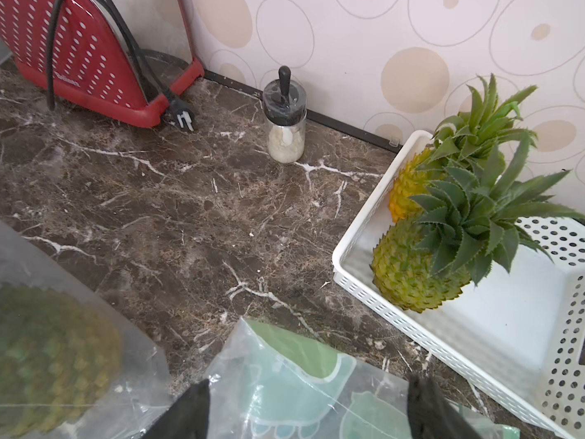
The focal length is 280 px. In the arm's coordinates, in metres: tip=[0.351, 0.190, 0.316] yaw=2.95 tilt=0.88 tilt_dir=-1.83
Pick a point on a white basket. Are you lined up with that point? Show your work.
White basket: at (556, 379)
Going straight down, the gripper lands at: (291, 378)
Offset right in the image ≈ 0.350 m
Offset up in the image ≈ 0.002 m
Image right, in the arm's axes = (cos(yaw), sin(yaw)) = (cos(2.95), sin(2.95)) = (-0.982, 0.190)
Image up, in the arm's axes = (-sin(yaw), cos(yaw)) = (-0.190, -0.982)
Move = offset right × image right + offset up × image up = 0.350 × (-0.982, 0.190) + 0.002 × (-0.190, -0.982) = (-0.344, 0.065) m
Goal = tip + move = (0.351, 0.190) + (-0.344, 0.065) = (0.007, 0.255) m
Distance to move = √((-0.344)² + 0.065²) = 0.350 m
Lined up (within 0.02 m)? 0.350 ≥ 0.02, so no
